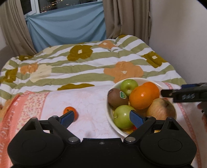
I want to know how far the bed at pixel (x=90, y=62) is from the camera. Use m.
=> 0.754
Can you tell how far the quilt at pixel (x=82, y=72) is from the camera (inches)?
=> 26.8
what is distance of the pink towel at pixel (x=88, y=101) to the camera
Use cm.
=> 28.7
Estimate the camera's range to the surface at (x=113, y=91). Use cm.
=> 23.4
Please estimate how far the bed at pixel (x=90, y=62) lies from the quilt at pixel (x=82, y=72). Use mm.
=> 130
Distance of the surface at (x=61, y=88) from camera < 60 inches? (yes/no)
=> Yes.
